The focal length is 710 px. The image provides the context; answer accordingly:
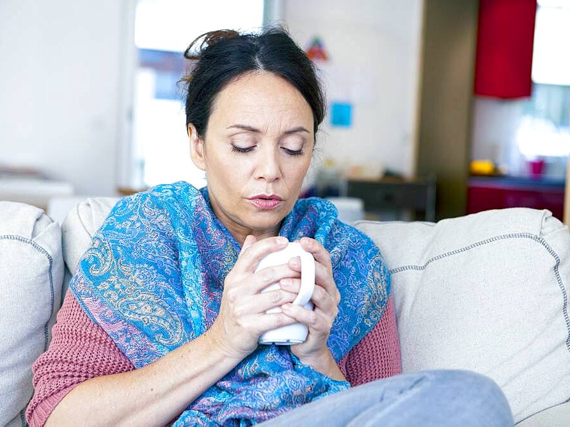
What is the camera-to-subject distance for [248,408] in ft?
3.78

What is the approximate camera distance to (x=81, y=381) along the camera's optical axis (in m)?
1.17

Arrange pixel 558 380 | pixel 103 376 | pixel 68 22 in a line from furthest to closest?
1. pixel 68 22
2. pixel 558 380
3. pixel 103 376

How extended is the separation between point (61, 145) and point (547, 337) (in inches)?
174

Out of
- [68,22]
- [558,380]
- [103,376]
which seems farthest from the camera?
[68,22]

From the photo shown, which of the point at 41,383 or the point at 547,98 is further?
the point at 547,98

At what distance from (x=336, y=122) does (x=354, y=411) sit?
4.91 metres

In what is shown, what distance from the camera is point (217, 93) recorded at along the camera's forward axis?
1.39m

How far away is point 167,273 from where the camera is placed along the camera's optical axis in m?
1.30

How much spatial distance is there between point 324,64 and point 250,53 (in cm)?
436

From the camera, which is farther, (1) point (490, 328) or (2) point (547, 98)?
(2) point (547, 98)

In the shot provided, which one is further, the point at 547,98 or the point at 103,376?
the point at 547,98

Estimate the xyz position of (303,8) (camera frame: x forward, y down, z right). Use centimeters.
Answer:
(561, -163, 15)

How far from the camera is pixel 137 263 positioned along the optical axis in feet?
4.22

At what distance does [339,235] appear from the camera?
152 cm

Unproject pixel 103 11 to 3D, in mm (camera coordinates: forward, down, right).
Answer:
(5162, -1481, -1324)

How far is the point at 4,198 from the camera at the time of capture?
356 cm

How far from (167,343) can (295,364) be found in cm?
23

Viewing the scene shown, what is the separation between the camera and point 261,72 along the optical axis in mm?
1379

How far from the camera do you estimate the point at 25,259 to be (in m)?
1.39

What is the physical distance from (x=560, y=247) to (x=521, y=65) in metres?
4.15

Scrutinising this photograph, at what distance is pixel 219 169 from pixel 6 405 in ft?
1.98

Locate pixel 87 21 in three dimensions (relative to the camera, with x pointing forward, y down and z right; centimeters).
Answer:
(513, -140, -144)
